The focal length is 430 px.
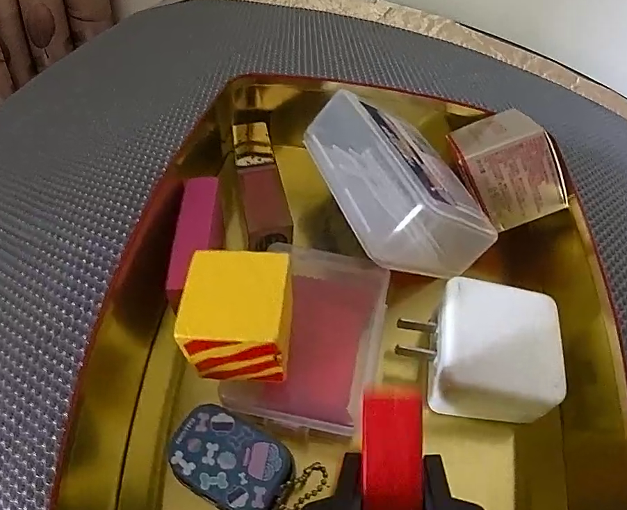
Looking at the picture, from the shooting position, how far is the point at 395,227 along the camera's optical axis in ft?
0.556

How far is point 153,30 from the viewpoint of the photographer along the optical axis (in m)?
0.419

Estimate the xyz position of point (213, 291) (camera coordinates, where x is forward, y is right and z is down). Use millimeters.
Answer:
(128, -31, 10)

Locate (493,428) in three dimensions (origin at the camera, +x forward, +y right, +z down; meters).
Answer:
(0.157, 0.075, 0.072)

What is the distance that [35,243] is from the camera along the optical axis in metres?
0.219

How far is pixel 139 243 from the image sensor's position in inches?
6.16

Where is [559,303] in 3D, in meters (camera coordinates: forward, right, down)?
(0.172, 0.113, 0.019)

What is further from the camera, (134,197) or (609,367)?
(134,197)

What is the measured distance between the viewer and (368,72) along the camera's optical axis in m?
0.342

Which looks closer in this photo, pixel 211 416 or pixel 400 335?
pixel 211 416

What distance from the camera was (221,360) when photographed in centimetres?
12.9

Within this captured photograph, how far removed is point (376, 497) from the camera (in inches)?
3.63

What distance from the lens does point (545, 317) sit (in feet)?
0.509

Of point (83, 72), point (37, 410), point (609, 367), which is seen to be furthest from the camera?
point (83, 72)

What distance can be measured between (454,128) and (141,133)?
0.208 m

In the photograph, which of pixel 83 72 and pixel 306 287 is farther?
pixel 83 72

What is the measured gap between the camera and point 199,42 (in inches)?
15.09

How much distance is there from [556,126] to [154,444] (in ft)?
1.221

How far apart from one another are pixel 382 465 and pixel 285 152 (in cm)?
20.0

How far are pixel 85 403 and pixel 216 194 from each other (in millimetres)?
108

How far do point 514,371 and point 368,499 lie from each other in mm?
82

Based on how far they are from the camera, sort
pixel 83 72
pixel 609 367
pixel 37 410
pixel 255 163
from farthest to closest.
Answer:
pixel 83 72 > pixel 255 163 > pixel 37 410 > pixel 609 367
